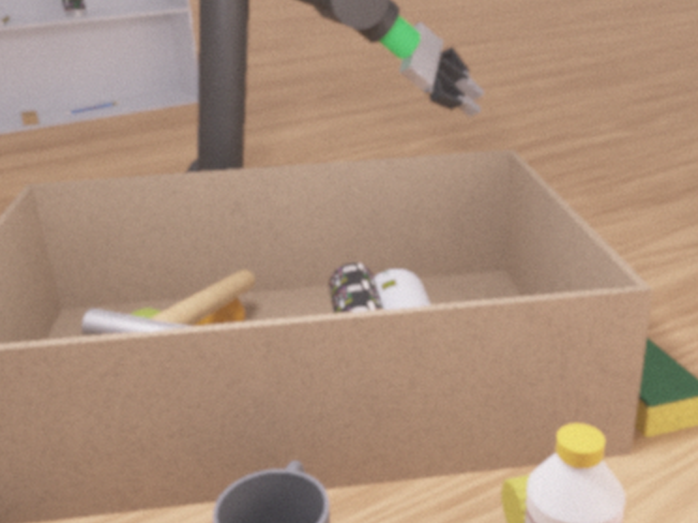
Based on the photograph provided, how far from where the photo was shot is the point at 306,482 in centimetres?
58.1

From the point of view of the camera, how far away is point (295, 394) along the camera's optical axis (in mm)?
636

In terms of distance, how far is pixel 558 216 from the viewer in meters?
0.817

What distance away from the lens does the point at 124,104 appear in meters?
2.039

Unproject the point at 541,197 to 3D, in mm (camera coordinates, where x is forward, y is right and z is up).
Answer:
(868, 217, 72)

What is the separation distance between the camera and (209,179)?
95.9 centimetres

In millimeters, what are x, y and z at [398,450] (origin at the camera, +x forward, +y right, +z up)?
(670, 44, -164)

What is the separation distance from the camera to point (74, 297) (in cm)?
100.8

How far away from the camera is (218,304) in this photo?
0.807 meters

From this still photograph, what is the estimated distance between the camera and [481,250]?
1.035 metres

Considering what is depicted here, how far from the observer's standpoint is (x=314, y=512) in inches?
23.18
